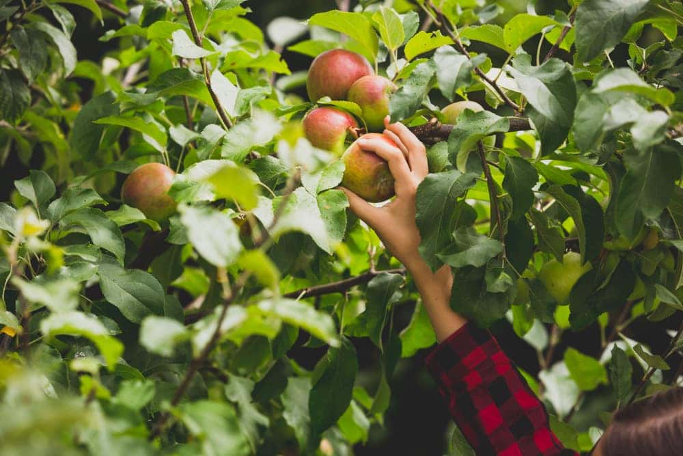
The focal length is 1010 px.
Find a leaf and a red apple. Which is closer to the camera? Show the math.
Leaf: at (438, 211), depth ≈ 95.4 cm
Red apple: at (335, 74), depth ≈ 106.9 cm
Compare the depths: 95.4 < 106.9
Answer: leaf
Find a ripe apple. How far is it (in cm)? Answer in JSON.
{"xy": [368, 171], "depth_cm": 99.3}
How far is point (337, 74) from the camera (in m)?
1.069
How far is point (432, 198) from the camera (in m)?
0.953
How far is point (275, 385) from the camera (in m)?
1.191
